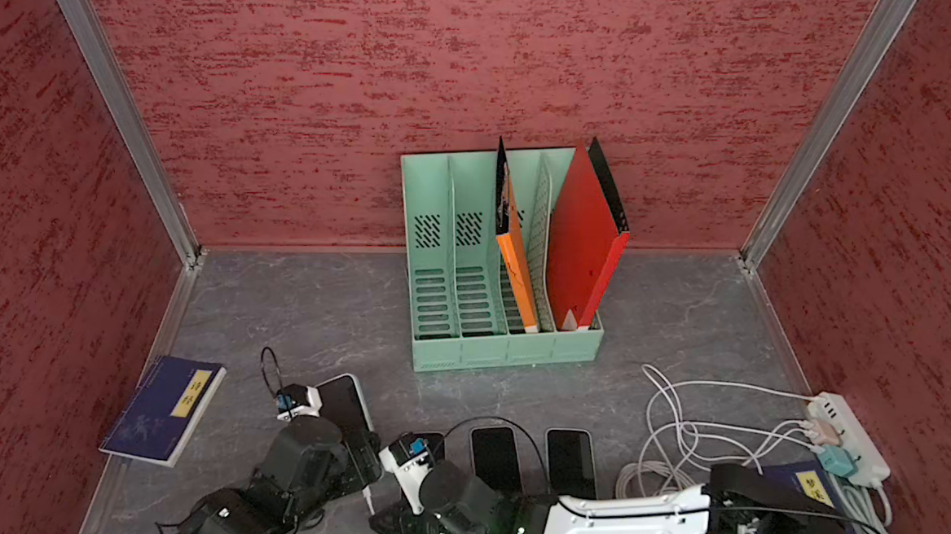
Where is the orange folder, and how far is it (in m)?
(508, 232), 0.829 m
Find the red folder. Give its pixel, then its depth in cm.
(583, 269), 92.5 cm
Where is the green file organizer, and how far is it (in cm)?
(465, 314), 112.8 cm
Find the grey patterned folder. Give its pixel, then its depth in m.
(543, 188), 1.049 m
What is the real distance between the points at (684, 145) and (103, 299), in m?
1.037
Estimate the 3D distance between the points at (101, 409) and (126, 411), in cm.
3.8
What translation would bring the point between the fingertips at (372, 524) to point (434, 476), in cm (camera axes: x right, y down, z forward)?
8.7, -10.5, -13.9
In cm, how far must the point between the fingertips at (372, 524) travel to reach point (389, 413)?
23.1
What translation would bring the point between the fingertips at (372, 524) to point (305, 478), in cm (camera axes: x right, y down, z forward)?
-4.3, -12.1, -19.8
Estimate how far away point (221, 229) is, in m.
1.230
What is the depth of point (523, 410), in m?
1.004
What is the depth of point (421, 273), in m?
1.186
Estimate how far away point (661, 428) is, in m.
0.962
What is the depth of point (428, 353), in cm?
100.2
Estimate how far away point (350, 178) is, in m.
1.130
